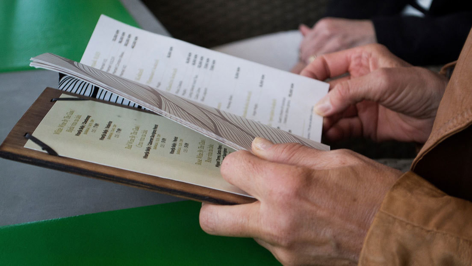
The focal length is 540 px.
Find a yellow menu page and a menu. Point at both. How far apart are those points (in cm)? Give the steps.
Yellow menu page: at (132, 141), depth ≈ 41.4 cm
Menu: at (207, 77), depth ≈ 52.4 cm
Gap in the image plane ≈ 8.0 cm
Depth gap = 52.4 - 41.4 = 11.0 cm
Straight-line distance = √(gap in the image plane² + depth gap²) = √(8.0² + 11.0²) = 13.6 cm
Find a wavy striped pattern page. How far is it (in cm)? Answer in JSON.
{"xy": [176, 107], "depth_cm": 41.5}
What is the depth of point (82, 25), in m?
0.612
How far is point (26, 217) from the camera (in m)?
0.401
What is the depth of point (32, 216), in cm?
40.3
